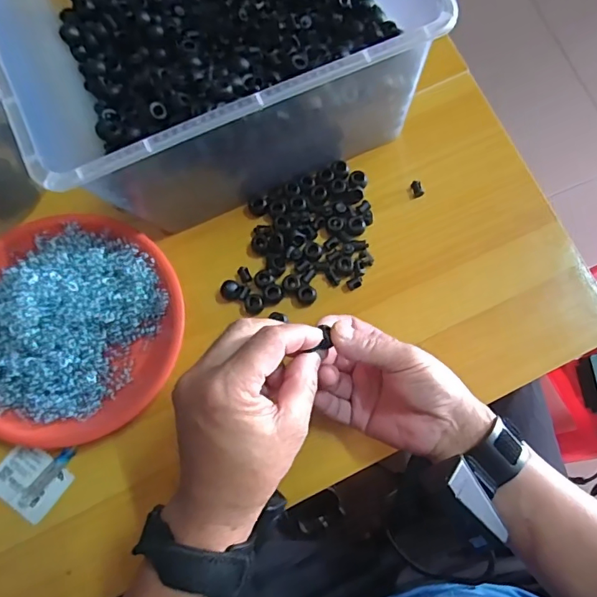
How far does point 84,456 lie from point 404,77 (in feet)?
1.342

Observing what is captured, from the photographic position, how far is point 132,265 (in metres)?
0.445

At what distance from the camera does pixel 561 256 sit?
412 millimetres

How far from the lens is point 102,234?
0.458 m

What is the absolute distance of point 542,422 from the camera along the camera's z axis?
49.9 centimetres

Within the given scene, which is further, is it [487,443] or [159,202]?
[159,202]

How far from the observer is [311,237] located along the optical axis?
0.449 m

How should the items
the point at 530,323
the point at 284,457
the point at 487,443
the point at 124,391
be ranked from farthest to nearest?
the point at 124,391
the point at 530,323
the point at 487,443
the point at 284,457

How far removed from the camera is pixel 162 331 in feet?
1.463

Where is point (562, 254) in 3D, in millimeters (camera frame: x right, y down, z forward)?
(247, -41, 411)

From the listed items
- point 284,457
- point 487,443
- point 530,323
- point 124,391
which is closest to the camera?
point 284,457

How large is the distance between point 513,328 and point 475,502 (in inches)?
6.74

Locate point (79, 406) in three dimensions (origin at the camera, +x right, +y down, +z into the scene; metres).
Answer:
(-0.176, 0.094, 0.431)

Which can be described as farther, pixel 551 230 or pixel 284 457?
pixel 551 230

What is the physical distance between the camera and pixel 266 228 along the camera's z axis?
0.459 metres

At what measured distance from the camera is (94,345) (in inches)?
17.33

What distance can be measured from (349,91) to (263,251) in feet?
0.499

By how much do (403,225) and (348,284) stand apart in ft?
0.250

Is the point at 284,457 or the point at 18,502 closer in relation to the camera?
the point at 284,457

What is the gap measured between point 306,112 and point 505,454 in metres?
0.295

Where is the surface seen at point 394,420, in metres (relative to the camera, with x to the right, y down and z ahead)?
(0.075, 0.094, 0.346)

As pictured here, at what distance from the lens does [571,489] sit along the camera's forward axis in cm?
32.0

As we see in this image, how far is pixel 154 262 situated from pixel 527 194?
13.47 inches
